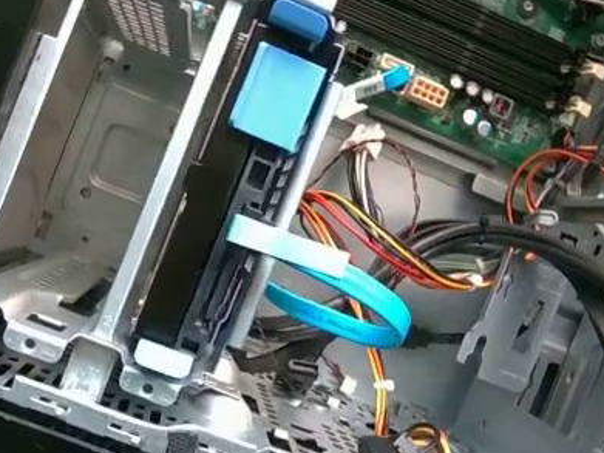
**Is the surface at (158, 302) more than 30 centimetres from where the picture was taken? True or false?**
false

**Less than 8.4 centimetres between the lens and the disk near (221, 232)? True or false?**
false

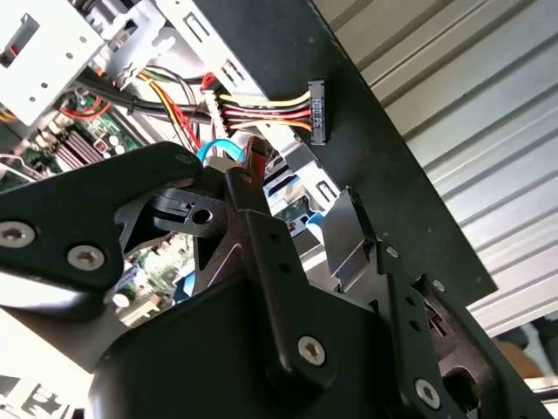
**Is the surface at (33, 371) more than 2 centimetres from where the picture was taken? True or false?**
true

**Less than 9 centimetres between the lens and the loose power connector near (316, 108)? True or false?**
false

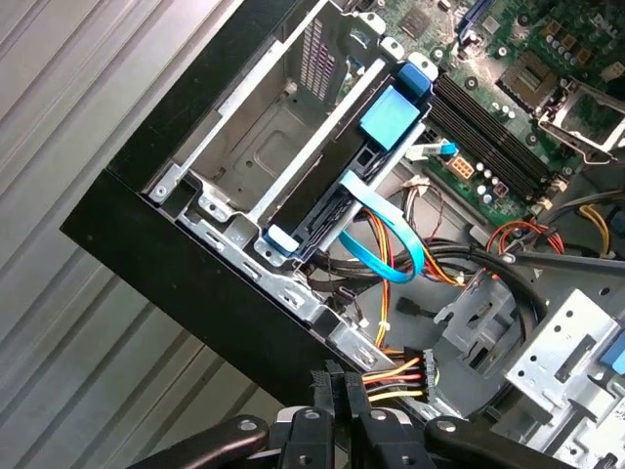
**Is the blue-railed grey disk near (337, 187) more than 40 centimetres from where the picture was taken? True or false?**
false

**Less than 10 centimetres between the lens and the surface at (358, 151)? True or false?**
false

